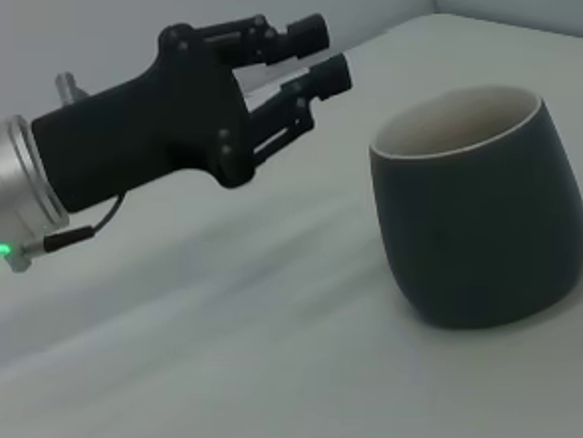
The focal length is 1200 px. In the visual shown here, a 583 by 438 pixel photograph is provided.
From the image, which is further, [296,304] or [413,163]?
[296,304]

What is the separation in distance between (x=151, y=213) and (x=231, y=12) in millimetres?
230

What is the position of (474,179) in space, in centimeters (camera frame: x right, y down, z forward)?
(7.7, -1.7, 49.8)

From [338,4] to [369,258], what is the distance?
40.0 cm

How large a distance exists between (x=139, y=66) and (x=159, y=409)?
0.431m

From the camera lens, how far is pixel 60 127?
547 millimetres

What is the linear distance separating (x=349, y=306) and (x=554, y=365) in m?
0.128

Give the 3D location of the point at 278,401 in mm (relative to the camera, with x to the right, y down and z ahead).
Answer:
(-6, 81, 532)

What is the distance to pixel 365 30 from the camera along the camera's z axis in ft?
3.266

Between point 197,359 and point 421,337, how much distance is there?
0.115 m

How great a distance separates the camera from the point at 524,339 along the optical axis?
0.514m

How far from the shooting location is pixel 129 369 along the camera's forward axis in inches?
23.66

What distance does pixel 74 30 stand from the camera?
905 millimetres

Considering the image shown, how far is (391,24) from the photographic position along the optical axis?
0.999 meters

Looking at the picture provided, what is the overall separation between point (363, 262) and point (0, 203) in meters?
0.191

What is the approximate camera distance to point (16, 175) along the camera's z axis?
1.764 feet

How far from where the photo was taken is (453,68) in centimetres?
86.2

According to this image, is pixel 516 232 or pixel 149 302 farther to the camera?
pixel 149 302

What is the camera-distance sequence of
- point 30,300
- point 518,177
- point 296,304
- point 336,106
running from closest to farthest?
point 518,177
point 296,304
point 30,300
point 336,106

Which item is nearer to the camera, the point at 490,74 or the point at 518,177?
the point at 518,177

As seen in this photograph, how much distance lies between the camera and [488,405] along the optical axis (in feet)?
1.578

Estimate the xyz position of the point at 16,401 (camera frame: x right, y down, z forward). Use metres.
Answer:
(-0.137, 0.091, 0.610)

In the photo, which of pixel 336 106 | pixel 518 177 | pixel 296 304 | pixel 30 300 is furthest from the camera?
pixel 336 106
